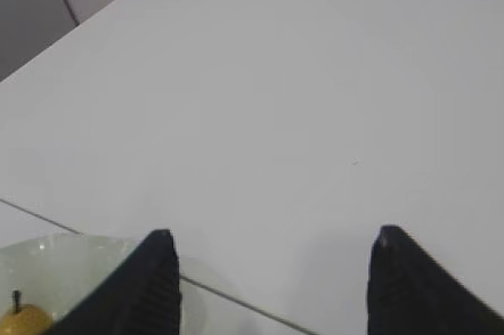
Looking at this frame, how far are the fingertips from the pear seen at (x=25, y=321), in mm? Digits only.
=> 282
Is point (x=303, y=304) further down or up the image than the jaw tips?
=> down
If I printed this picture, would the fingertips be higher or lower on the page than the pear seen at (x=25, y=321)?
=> higher
